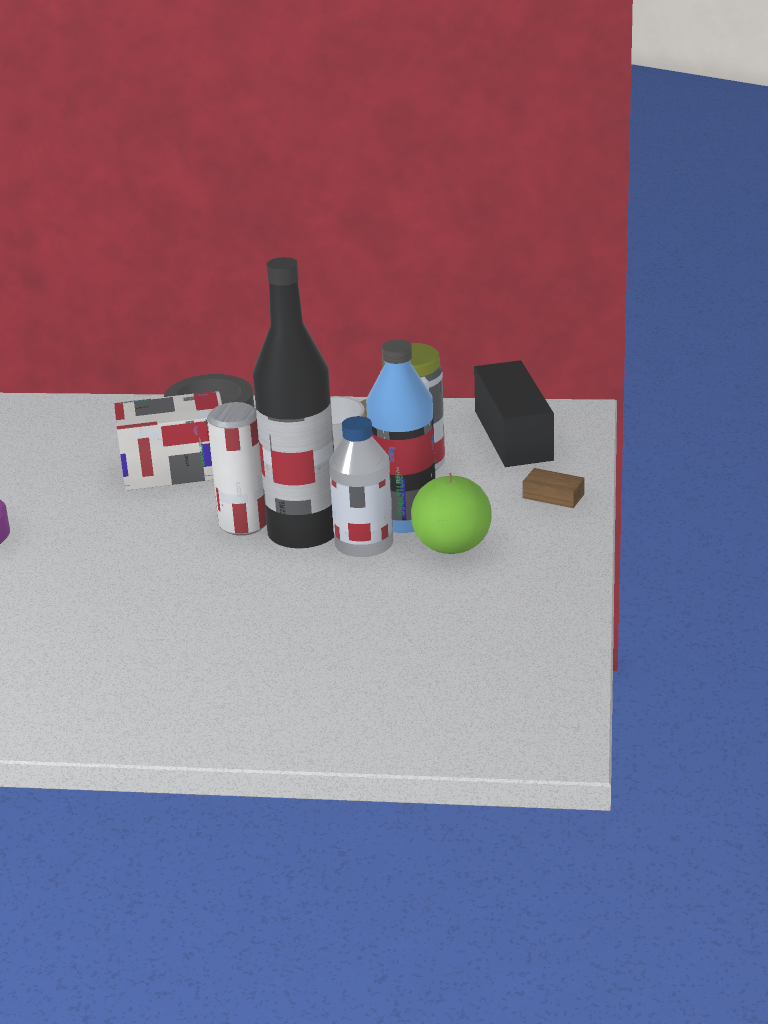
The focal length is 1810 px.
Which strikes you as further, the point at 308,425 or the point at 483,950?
the point at 483,950

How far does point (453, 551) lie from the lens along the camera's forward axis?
6.007 ft

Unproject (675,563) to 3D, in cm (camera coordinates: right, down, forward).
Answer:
(48.3, 8.5, 300.8)

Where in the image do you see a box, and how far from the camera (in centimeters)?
(514, 413), 198.7 centimeters

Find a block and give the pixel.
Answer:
(553, 487)

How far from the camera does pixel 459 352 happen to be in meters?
2.514

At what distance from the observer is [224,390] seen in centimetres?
212.8

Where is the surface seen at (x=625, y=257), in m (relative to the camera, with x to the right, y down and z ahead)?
(0.321, -0.339, 2.415)

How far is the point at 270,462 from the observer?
183.8cm

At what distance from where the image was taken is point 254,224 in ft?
8.048

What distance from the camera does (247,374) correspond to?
257.0 cm

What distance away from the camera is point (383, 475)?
1.823m

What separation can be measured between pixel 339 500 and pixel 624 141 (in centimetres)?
77.0

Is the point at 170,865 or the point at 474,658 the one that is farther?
the point at 170,865

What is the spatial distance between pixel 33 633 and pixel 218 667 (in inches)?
7.81

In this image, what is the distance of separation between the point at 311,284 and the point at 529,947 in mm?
928

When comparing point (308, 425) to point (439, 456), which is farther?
point (439, 456)

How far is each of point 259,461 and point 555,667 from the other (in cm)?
40.0

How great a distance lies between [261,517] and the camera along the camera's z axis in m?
1.902
